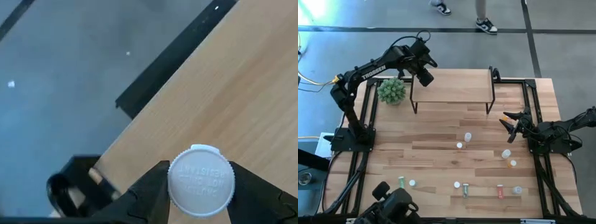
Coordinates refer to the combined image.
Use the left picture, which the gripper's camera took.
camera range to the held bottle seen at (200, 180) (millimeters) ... 90
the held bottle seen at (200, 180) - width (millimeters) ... 26
